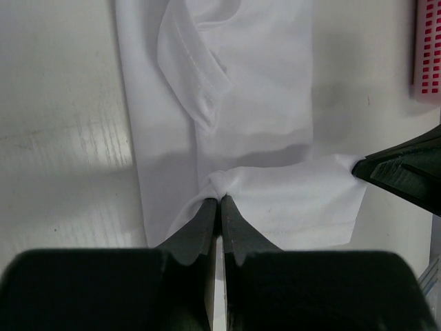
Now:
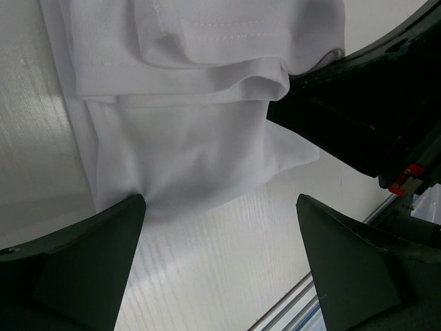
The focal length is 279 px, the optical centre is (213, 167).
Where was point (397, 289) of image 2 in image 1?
on the gripper
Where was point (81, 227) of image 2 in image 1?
on the gripper
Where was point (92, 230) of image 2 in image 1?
on the gripper
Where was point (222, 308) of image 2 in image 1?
out of view
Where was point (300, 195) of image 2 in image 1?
on the gripper
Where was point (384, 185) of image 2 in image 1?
moved
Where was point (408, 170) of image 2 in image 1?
moved
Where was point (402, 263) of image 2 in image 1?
on the gripper
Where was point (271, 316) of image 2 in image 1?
out of view
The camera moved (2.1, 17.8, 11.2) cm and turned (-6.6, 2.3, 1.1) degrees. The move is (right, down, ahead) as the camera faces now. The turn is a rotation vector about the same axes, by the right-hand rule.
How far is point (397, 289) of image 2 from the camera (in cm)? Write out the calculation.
Match in image 1: it moves with the camera, so can't triangulate
Depth ≈ 6.5 cm
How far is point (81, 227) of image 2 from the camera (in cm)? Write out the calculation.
Match in image 1: it moves with the camera, so can't triangulate
Depth ≈ 10.2 cm
